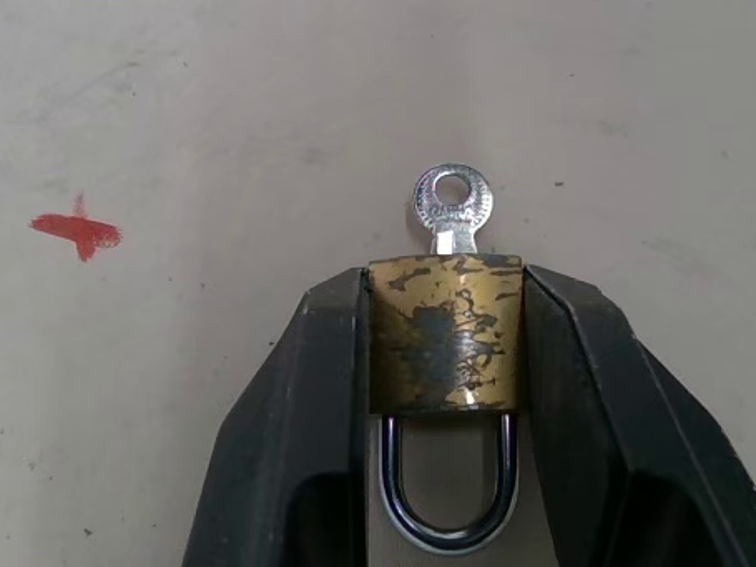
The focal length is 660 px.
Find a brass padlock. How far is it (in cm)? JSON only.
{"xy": [446, 308], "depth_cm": 8.8}
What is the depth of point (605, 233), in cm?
10.7
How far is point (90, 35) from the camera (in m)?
0.13
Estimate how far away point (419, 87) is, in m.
0.12
